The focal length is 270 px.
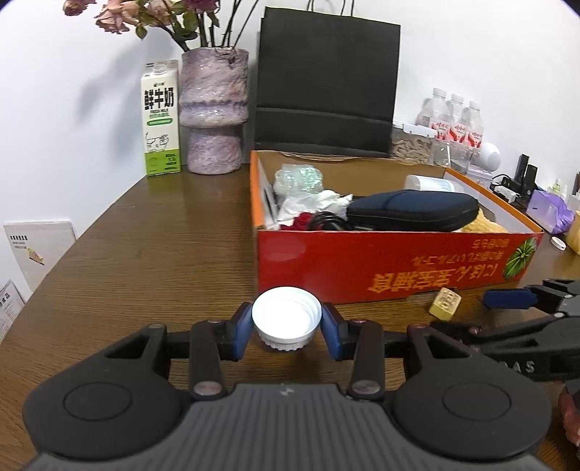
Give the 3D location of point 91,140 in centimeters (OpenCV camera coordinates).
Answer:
(-50.4, -26.3, 52.3)

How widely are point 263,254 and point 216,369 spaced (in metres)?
0.11

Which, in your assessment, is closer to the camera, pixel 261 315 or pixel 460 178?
pixel 261 315

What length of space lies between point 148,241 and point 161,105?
30.6cm

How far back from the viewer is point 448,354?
0.07 m

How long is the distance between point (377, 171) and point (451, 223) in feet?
0.77

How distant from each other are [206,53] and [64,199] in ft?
1.98

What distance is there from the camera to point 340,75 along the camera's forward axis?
0.41m

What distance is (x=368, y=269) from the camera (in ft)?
0.63

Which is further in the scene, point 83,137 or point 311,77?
point 83,137

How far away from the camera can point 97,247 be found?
0.877ft

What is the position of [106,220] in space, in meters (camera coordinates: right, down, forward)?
(-0.258, -0.032, 0.324)

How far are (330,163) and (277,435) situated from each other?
1.239 ft

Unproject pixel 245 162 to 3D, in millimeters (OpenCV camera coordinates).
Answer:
(-89, -169, 551)

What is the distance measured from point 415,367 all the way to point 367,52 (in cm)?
50.7

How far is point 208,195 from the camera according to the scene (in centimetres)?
40.6

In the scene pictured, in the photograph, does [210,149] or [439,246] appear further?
[210,149]

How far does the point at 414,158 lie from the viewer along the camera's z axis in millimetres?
499

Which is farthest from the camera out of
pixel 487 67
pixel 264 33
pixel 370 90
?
pixel 487 67

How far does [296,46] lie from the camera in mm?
385

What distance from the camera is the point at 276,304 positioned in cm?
15.4

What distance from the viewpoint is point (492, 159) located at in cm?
54.1

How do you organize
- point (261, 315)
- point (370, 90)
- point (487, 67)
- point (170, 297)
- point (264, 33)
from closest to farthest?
point (261, 315)
point (170, 297)
point (264, 33)
point (370, 90)
point (487, 67)
